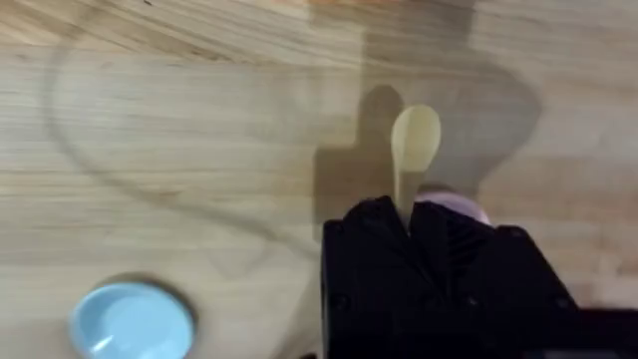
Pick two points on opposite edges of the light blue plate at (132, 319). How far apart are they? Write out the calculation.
Actual span ≈ 8.1 cm
Edge pixels: (69, 321), (191, 321)
Span in the image = 191 - 69 = 122 px
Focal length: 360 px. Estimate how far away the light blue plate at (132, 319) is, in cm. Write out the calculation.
Distance from the camera = focal length · actual span / span in the image = 360 · 8.1 / 122 = 23.9 cm
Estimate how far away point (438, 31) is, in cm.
20.2
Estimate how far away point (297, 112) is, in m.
0.213
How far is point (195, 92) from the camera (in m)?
0.205
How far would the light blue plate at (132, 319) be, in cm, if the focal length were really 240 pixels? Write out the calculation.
Distance from the camera = focal length · actual span / span in the image = 240 · 8.1 / 122 = 15.9 cm
